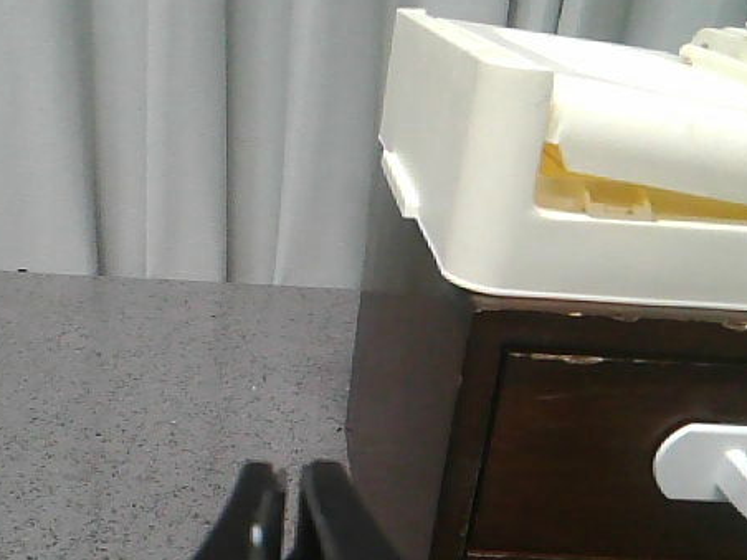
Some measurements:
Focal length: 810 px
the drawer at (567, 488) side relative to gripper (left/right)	right
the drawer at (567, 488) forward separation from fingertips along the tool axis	0.139 m
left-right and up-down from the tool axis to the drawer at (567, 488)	right 0.095 m / down 0.090 m
